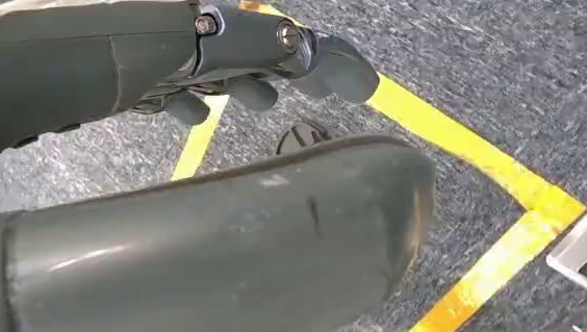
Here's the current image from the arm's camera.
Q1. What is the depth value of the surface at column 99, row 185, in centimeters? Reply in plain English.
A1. The z-distance from the camera to the surface at column 99, row 185 is 94.3 centimeters.

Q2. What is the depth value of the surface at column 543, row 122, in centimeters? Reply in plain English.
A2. The z-distance from the camera to the surface at column 543, row 122 is 53.1 centimeters.

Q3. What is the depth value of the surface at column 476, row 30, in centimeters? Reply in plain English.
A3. The z-distance from the camera to the surface at column 476, row 30 is 55.0 centimeters.

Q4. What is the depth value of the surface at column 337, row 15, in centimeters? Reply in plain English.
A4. The z-distance from the camera to the surface at column 337, row 15 is 62.4 centimeters.

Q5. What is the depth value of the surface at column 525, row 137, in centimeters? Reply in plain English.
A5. The z-distance from the camera to the surface at column 525, row 137 is 54.3 centimeters.

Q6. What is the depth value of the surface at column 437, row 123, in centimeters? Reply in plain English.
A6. The z-distance from the camera to the surface at column 437, row 123 is 58.8 centimeters.

